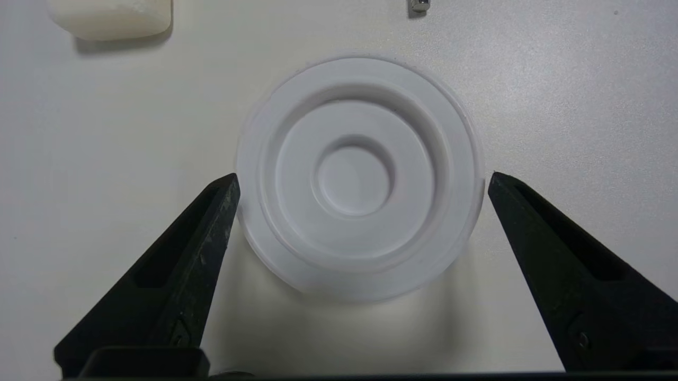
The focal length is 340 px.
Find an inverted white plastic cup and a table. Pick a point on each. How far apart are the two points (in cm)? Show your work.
Inverted white plastic cup: pixel (359, 180), depth ≈ 15.7 cm
Table: pixel (582, 79), depth ≈ 15.4 cm
Offset across the image ≈ 11.1 cm
Depth offset = 15.7 - 15.4 = 0.3 cm
Distance = sqrt(offset across the image^2 + depth offset^2) = sqrt(11.1^2 + 0.3^2) = 11.1 cm
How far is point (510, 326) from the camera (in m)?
0.159
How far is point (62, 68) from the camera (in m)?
0.211
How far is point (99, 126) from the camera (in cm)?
20.5
